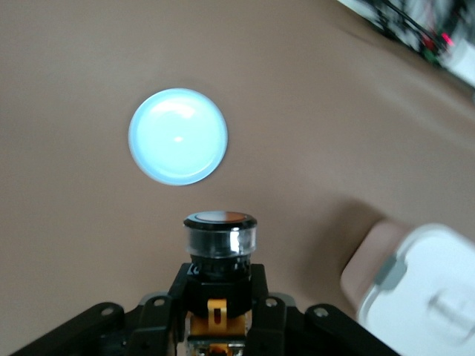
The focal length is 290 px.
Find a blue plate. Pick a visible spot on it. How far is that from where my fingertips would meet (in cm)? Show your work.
Where the fingertips would meet: pixel (221, 289), depth ≈ 16.4 cm
Blue plate: pixel (177, 130), depth ≈ 56.9 cm
Forward = object depth − fingertip depth = 56.9 − 16.4 = 40.5 cm
Right of the fingertips ≈ -11.4 cm
Down from the fingertips ≈ -16.3 cm
Distance = √(forward² + right² + down²) = √(40.5² + (-11.4)² + (-16.3)²) = 45.1 cm
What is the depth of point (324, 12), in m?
0.570
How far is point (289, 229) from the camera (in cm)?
62.7
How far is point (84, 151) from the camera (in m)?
0.563
